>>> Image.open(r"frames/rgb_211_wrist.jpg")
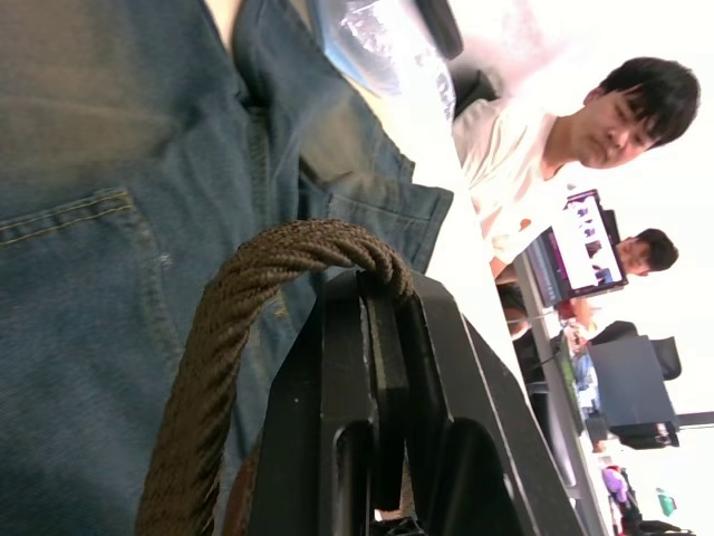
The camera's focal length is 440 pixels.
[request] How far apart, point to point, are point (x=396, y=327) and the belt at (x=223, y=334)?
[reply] 28 mm
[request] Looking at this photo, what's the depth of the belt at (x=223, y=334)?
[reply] 65 mm
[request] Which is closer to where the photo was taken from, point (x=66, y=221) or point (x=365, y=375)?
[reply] point (x=365, y=375)
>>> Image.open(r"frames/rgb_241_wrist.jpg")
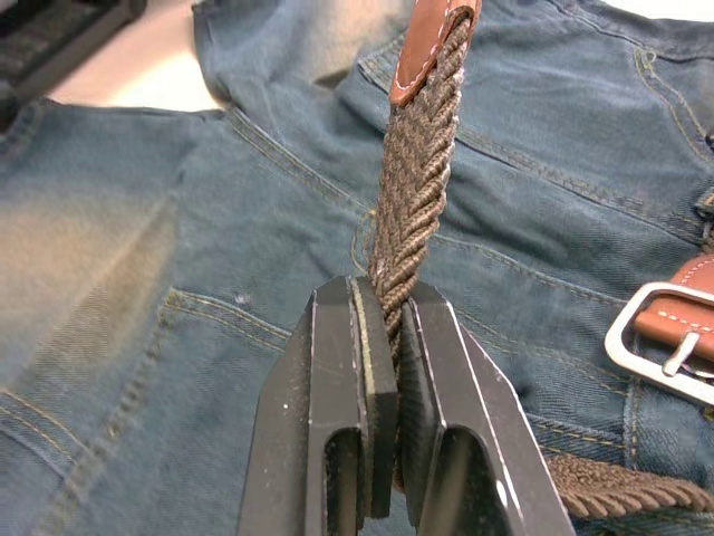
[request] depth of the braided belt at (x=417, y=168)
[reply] 84 mm
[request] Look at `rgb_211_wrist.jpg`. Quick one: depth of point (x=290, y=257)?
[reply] 68 mm
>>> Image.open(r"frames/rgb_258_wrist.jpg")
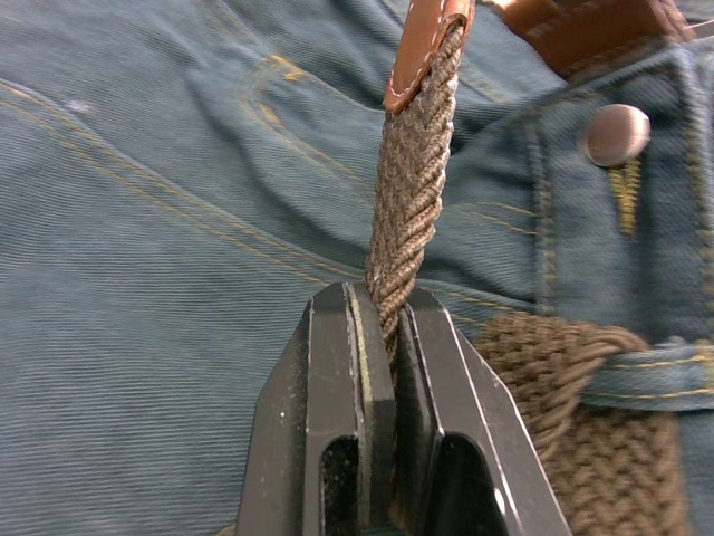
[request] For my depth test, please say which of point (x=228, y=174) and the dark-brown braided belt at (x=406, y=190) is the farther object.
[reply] point (x=228, y=174)
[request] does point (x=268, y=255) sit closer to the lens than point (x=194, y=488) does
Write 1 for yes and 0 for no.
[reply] 0
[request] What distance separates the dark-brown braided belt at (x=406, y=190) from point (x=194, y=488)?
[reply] 91 mm
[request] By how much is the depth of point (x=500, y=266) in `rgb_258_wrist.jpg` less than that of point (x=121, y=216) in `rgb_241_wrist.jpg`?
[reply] 164 mm
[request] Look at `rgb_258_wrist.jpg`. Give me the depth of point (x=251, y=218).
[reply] 149 mm
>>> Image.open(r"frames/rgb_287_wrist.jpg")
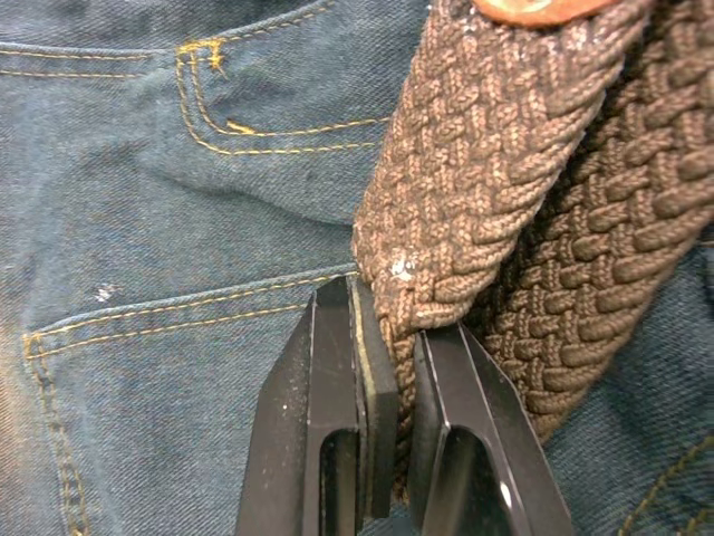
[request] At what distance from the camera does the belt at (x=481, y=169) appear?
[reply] 66 mm
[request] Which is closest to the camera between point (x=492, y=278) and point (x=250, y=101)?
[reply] point (x=492, y=278)
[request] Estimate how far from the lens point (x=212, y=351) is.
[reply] 123 mm
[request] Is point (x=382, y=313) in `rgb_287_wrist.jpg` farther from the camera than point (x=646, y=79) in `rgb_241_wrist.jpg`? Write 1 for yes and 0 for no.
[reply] 0
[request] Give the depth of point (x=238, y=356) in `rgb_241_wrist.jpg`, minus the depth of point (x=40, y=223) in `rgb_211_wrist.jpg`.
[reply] 38 mm
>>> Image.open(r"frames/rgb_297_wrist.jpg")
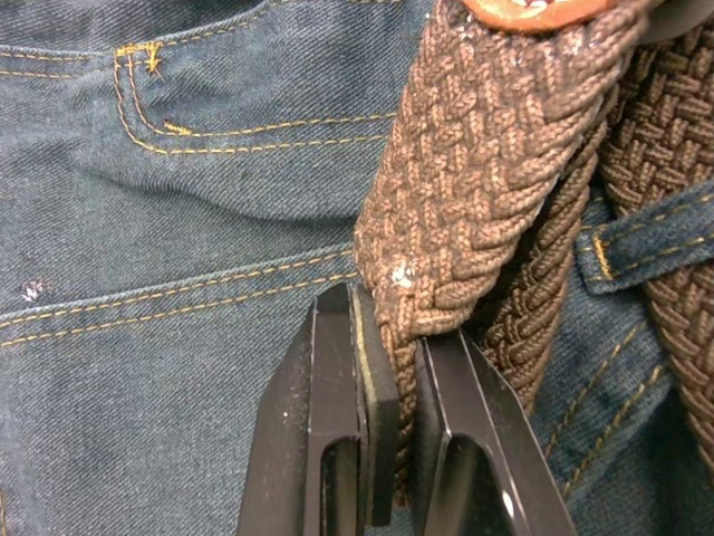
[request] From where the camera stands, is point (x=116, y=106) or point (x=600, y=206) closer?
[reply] point (x=600, y=206)
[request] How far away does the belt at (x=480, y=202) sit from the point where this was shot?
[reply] 66 mm
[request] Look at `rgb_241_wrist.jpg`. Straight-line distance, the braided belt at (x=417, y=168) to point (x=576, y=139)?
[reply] 193 mm
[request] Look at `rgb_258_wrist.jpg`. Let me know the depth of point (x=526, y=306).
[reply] 115 mm
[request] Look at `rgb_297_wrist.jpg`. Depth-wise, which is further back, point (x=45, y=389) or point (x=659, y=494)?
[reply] point (x=45, y=389)
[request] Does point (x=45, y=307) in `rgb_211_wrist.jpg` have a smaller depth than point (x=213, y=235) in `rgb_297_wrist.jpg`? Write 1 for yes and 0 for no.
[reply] 0
